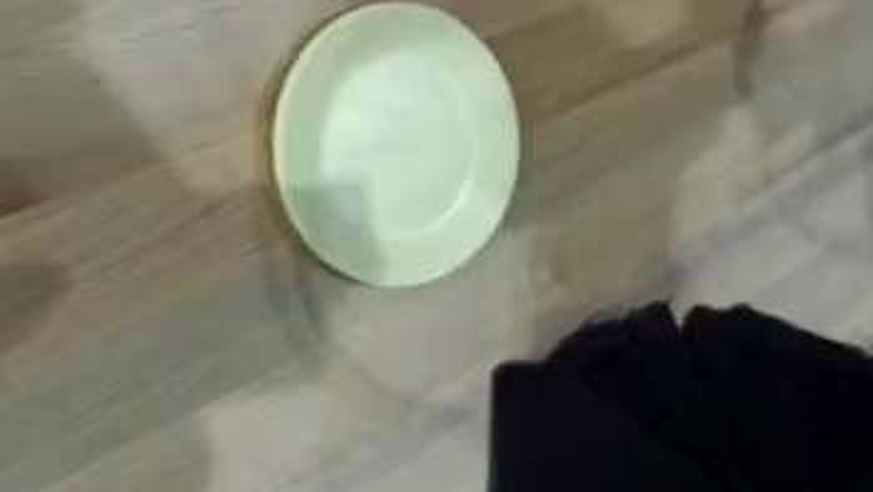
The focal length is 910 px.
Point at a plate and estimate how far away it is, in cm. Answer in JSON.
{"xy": [397, 143], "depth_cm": 37.4}
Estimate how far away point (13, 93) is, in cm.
29.3
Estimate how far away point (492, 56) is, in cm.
39.9
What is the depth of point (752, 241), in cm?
51.7
